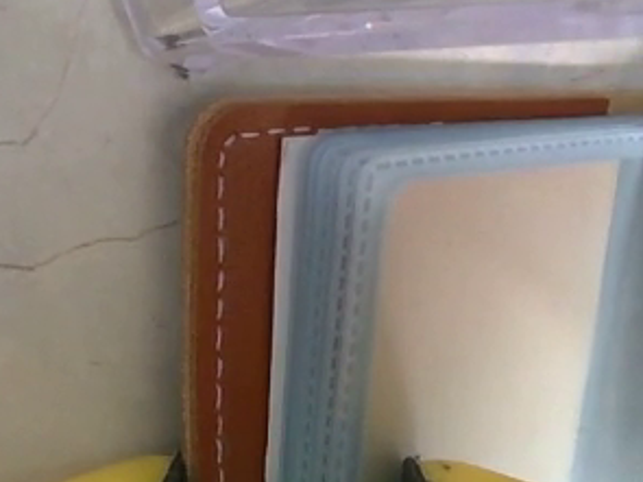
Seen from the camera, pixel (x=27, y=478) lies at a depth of 8.6cm.
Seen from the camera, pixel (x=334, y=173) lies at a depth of 7.9cm.
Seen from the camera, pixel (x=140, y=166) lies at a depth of 8.2cm.
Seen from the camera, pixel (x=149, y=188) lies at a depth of 8.3cm.
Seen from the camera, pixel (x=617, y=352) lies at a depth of 10.7cm.
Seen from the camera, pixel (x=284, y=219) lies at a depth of 8.0cm.
